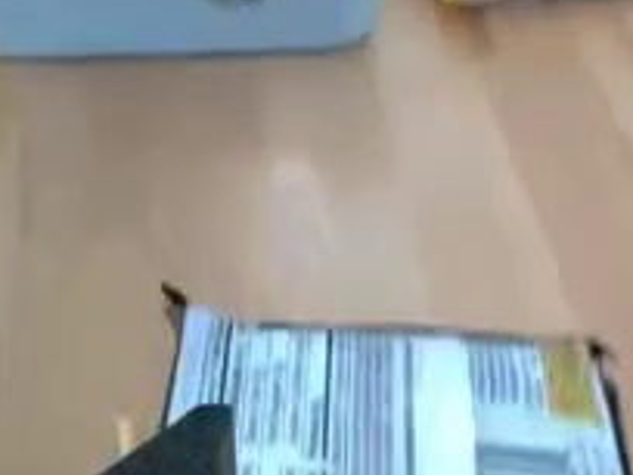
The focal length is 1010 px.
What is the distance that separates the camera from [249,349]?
22.0 centimetres

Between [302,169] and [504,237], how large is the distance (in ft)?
0.26

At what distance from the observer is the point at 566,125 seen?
410mm

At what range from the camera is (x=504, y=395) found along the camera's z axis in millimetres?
217

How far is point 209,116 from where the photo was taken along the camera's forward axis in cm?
41.2

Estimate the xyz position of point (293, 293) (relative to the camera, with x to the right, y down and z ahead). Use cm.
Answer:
(-0.8, 1.9, 33.6)

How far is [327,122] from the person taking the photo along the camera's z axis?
0.41 metres

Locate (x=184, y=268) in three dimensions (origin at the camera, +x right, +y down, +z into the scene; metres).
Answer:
(-0.044, 0.011, 0.345)

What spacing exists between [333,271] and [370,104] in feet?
0.33

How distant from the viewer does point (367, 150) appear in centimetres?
39.7

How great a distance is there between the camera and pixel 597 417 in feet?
0.72

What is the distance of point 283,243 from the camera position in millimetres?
355

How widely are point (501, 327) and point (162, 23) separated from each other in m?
0.20

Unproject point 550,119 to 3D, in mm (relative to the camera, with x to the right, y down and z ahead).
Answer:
(95, -47, 412)

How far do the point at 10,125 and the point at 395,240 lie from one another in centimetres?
16.3

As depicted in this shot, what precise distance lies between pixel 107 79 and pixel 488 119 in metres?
0.16

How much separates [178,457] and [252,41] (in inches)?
14.40

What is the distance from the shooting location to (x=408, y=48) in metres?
0.45
